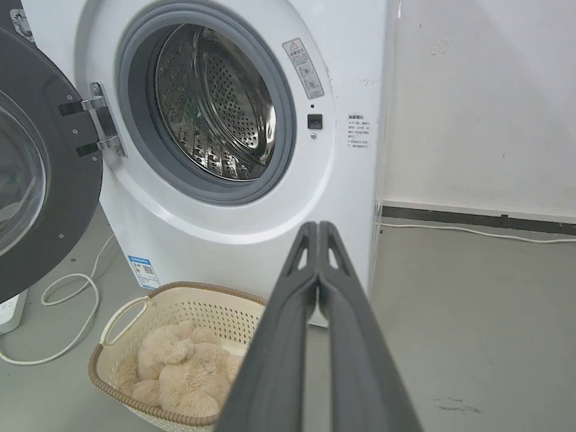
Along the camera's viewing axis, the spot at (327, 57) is 37.4 cm out.
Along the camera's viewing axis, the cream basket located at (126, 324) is 59.1 cm out.
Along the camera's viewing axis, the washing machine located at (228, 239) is 62.3 cm out.
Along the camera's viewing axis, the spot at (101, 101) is 55.9 cm out.
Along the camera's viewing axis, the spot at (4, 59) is 43.5 cm out.
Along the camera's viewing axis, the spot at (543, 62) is 68.4 cm out.
